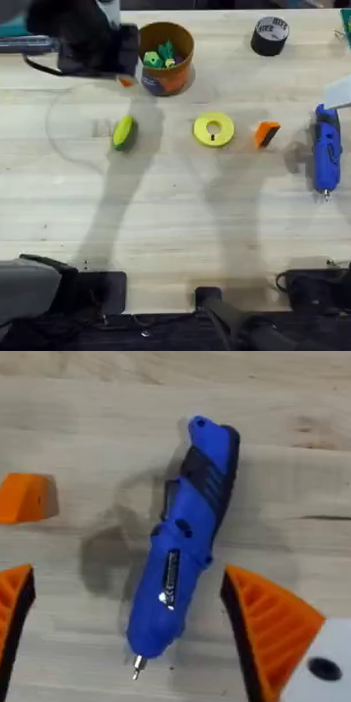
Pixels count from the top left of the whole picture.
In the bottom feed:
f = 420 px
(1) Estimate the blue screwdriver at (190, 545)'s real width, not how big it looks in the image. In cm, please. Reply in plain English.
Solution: The true width of the blue screwdriver at (190, 545) is 5.2 cm.
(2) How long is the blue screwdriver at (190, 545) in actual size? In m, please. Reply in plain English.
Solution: In real life, the blue screwdriver at (190, 545) is about 0.204 m long.
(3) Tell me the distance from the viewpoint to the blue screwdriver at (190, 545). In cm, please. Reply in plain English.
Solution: From the viewpoint of this photo, the blue screwdriver at (190, 545) is 33.9 cm away.
